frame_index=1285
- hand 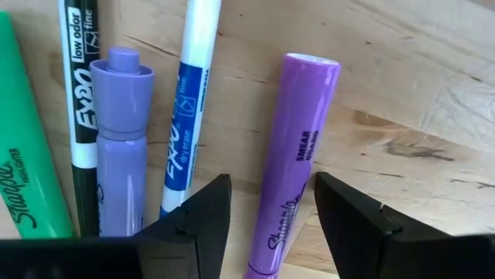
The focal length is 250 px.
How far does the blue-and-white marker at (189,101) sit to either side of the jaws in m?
It's 0.030 metres left.
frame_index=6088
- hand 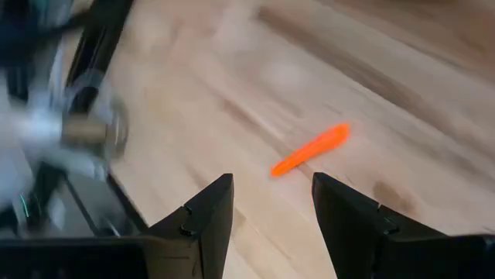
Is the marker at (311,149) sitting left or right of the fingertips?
Easy: right.
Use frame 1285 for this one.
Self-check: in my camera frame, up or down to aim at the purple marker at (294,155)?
Up, in the image.
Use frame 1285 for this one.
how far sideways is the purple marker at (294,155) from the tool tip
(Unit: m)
Looks like 0.005 metres right.
